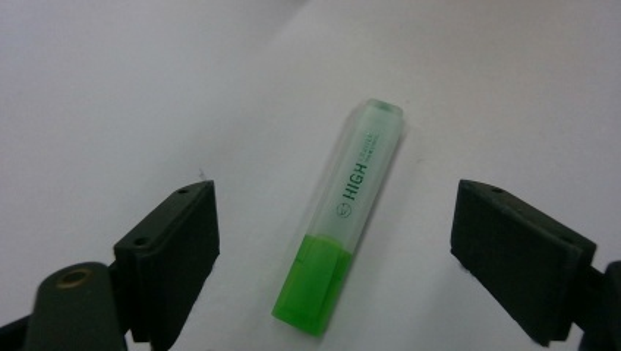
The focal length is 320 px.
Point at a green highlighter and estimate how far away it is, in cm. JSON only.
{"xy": [314, 282], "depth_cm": 14.6}
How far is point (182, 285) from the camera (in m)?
0.074
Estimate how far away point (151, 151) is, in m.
0.189
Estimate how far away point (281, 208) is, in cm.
17.2
